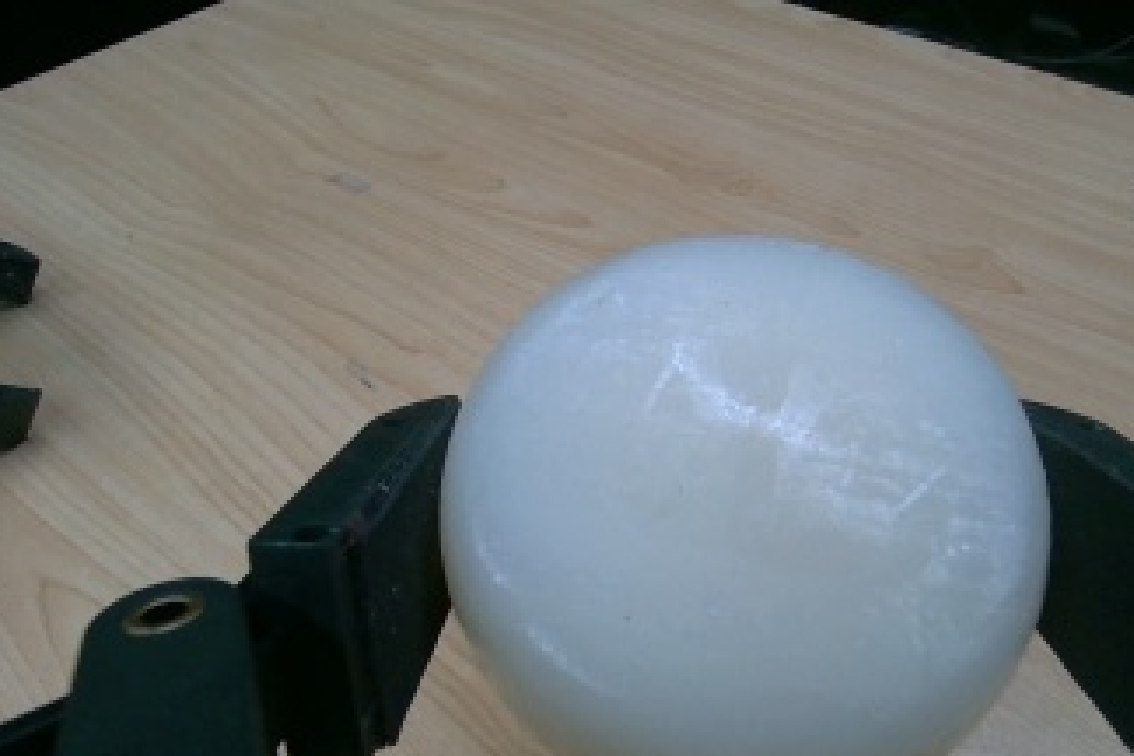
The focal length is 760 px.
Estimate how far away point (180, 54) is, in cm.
43.2
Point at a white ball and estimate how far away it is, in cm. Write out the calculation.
Location: (743, 481)
Endpoints: (484, 658), (1013, 393)
Span in pixels = sqrt((1013 - 484)**2 + (658 - 393)**2) = 592 px
True span ~ 6.3 cm
Depth = focal length * true span / span in pixels = 760 * 6.3 / 592 = 8.1 cm
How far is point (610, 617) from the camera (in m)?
0.072
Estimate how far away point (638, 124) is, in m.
0.372
